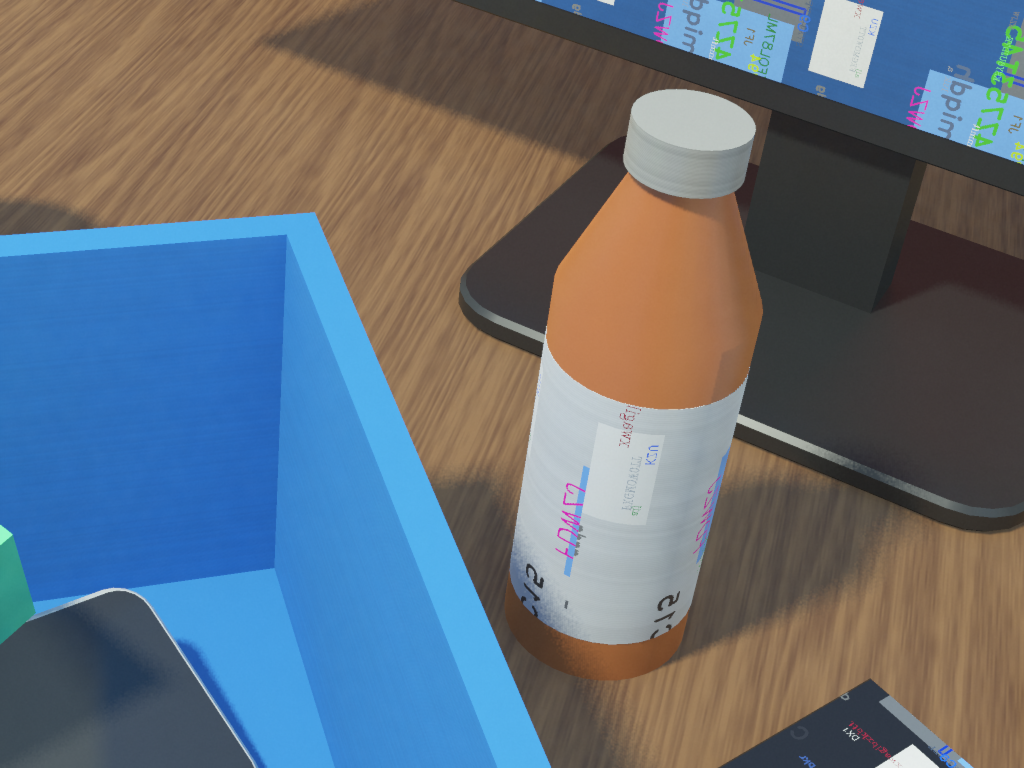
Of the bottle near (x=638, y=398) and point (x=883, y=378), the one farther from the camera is point (x=883, y=378).
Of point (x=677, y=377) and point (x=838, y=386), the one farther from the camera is point (x=838, y=386).
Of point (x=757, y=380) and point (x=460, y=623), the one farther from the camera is point (x=757, y=380).
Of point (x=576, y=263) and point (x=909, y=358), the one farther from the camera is point (x=909, y=358).
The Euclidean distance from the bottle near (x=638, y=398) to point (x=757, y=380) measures 17.8 cm.
